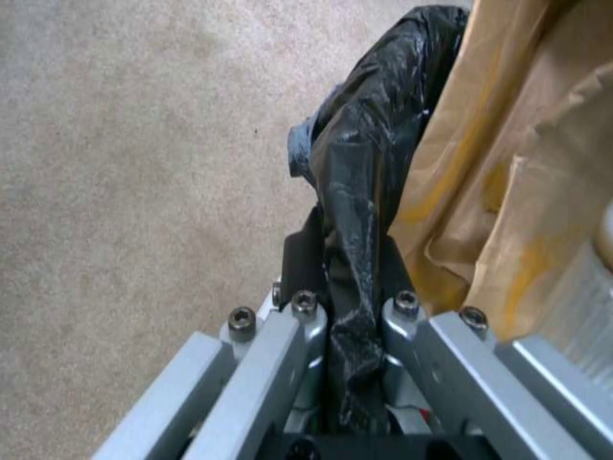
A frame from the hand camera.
Input: Checking: how far is the crumpled brown paper bag at pixel (511, 160) from my camera right now? A rough figure will do. Don't use digits.
Output: Fifteen centimetres
Input: Pixel (197, 52) from the crumpled brown paper bag at pixel (511, 160), distance? A rough figure will do. Don't use digits.
Output: Fifty-five centimetres
Input: What depth would a depth sensor at the camera report for pixel (589, 78)? A rough figure will do. Don't use digits.
Output: Twelve centimetres
Input: Who's farther from the camera here, pixel (471, 80) or pixel (170, 190)?
Output: Pixel (170, 190)
